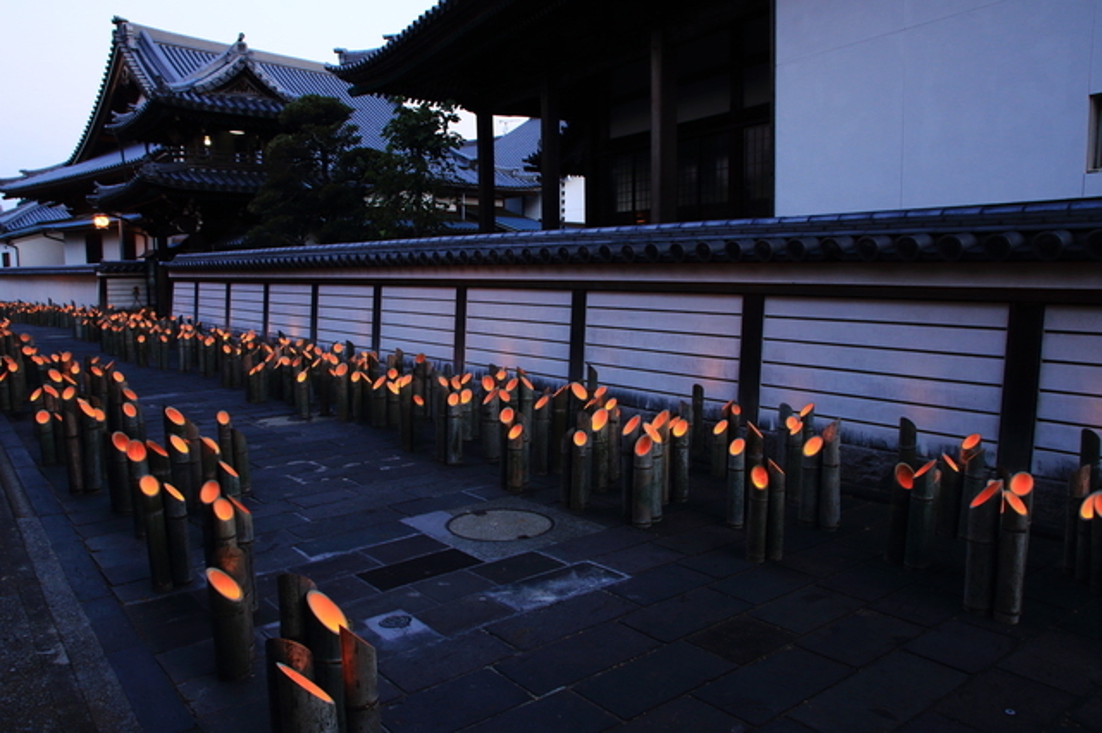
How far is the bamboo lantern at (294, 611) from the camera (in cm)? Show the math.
Endpoints: (297, 574), (286, 639)
Actual span ≈ 30.7 cm
Span in the image = √((297 − 286)² + (639 − 574)²) = 66 px
Focal length ≈ 740 px
Distance = focal length × actual span / span in the image = 740 × 30.7 / 66 = 344.2 cm
